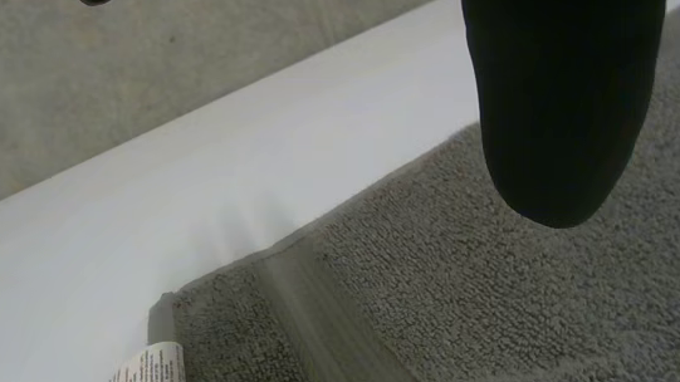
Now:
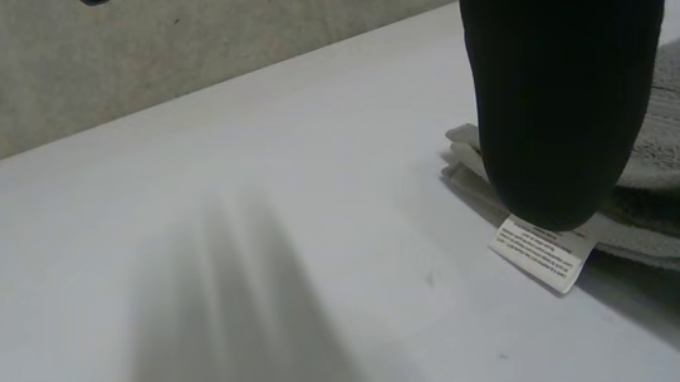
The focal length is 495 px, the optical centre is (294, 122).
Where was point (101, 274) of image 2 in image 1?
[129, 323]
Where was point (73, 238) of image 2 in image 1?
[94, 282]
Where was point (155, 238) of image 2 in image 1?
[179, 278]
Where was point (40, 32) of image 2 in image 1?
[35, 64]
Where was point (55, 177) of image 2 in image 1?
[67, 214]
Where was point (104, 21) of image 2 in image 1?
[99, 47]
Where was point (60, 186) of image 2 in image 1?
[73, 224]
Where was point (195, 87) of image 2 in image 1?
[197, 104]
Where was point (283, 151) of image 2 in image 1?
[298, 172]
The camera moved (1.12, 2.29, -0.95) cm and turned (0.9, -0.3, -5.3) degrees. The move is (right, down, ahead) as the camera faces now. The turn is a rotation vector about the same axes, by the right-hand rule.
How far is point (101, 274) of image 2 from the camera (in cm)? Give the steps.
Match in image 1: (129, 323)
Lens distortion: small
With the camera's turn undone = (129, 323) rotated by (-0.9, 0.3, 5.3) degrees = (113, 316)
Parallax in y = 316 − 274 = 42 px
Pixels from centre = 316 − 122 = 194 px
Depth = (focal length × move down − pixels from centre × move ahead) / parallax = (495 × 2.29 − 194 × (-0.95)) / 42 = (1133.55 − (-184.3)) / 42 = 1317.85 / 42 = 31.4 cm
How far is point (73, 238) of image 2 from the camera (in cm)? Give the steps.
Match in image 1: (94, 282)
Lens distortion: small
With the camera's turn undone = (94, 282) rotated by (-0.9, 0.3, 5.3) degrees = (82, 271)
Parallax in y = 271 − 238 = 33 px
Pixels from centre = 271 − 122 = 149 px
Depth = (focal length × move down − pixels from centre × move ahead) / parallax = (495 × 2.29 − 149 × (-0.95)) / 33 = (1133.55 − (-141.55)) / 33 = 1275.1 / 33 = 38.6 cm
